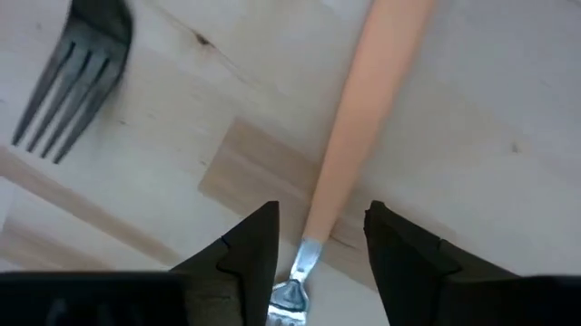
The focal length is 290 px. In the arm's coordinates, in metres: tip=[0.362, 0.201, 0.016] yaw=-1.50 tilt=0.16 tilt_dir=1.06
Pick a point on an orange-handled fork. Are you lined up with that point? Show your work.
Orange-handled fork: at (364, 118)
Where the gripper would land: (322, 203)
Offset right in the picture ≈ 0.015 m
Offset up in the picture ≈ 0.035 m
Picture right, in the arm's axes = (cos(yaw), sin(yaw)) = (cos(-1.50), sin(-1.50)) = (0.071, -0.997)
Picture up, in the arm's axes = (-sin(yaw), cos(yaw)) = (0.997, 0.071)
Move = offset right · picture right + offset up · picture up = 0.015 · (0.071, -0.997) + 0.035 · (0.997, 0.071) = (0.036, -0.012) m
New position = tip + move = (0.362, 0.201) + (0.036, -0.012) = (0.398, 0.189) m
Length of the move = √(0.036² + (-0.012)²) = 0.038 m
Lined up (within 0.02 m)? 0.038 ≥ 0.02, so no
